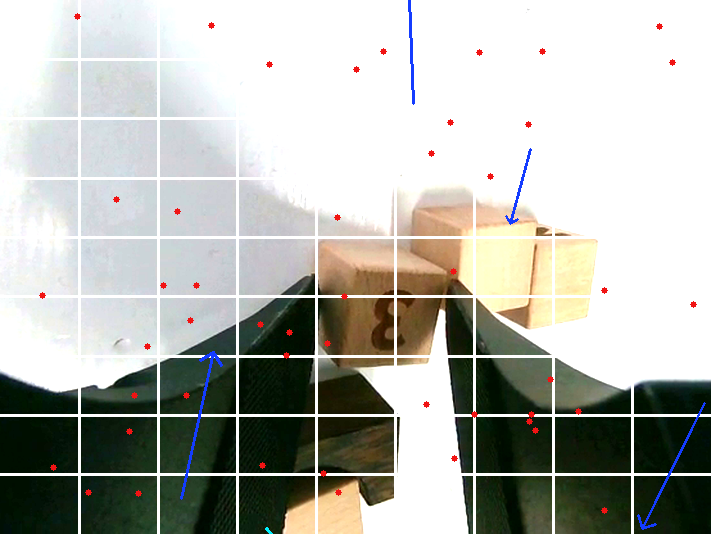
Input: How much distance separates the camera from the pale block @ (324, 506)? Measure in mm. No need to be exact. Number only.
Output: 142
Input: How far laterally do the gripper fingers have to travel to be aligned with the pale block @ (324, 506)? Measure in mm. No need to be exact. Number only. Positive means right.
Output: -15
